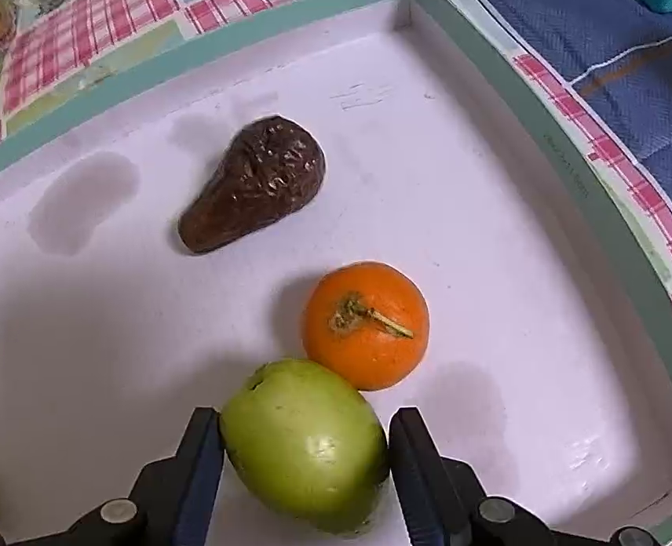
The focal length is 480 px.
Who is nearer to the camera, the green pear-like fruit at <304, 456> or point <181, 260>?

Of the green pear-like fruit at <304, 456> and point <181, 260>, the shallower in depth is the green pear-like fruit at <304, 456>.

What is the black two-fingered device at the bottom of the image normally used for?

It is normally used for grasping and holding objects.

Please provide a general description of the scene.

A shallow tray with a pale interior and a green rim holds a green fruit, an orange fruit with a stem, and a wrinkled dark brown item resembling an overripe avocado or pear. The two black fingers of a gripper are positioned on either side of the green fruit. Pink checked patterns and dark blue fabric are visible around the tray.

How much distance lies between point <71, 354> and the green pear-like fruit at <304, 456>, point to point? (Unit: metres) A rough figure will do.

The actual distance between point <71, 354> and the green pear-like fruit at <304, 456> is close to 0.11 meters.

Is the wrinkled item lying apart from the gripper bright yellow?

No, the wrinkled item is dark brown.

